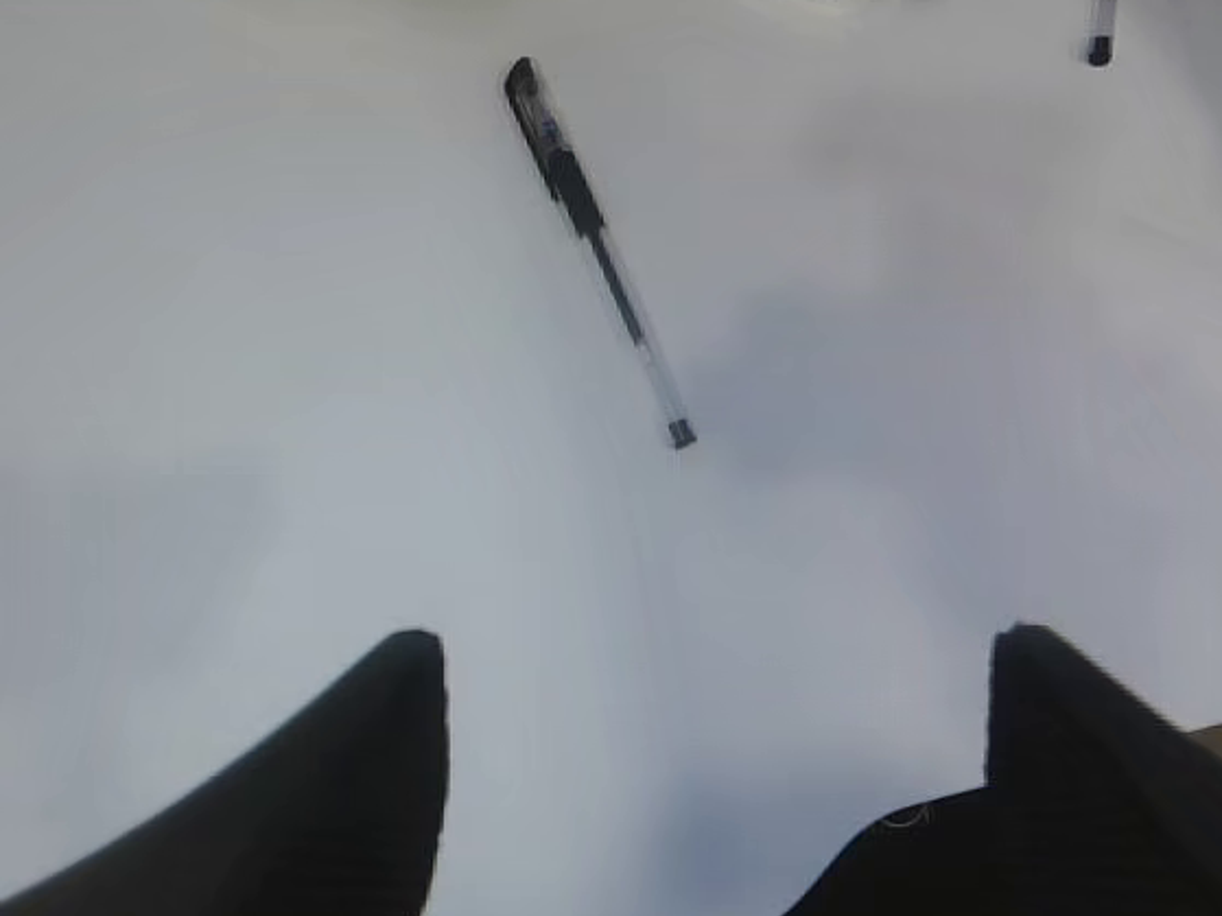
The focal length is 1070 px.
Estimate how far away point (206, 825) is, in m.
0.080
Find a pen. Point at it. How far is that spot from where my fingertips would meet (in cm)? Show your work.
Where the fingertips would meet: at (721, 704), depth ~ 12.0 cm
Pen: at (556, 160), depth ~ 37.9 cm
Ahead = object depth - fingertip depth = 37.9 - 12.0 = 25.9 cm
Right of the fingertips ~ -5.3 cm
Down from the fingertips ~ -12.4 cm
Distance = sqrt(ahead**2 + right**2 + down**2) = sqrt(25.9**2 + (-5.3)**2 + (-12.4)**2) = 29.2 cm
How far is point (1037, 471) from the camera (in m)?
0.388
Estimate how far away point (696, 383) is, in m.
0.376
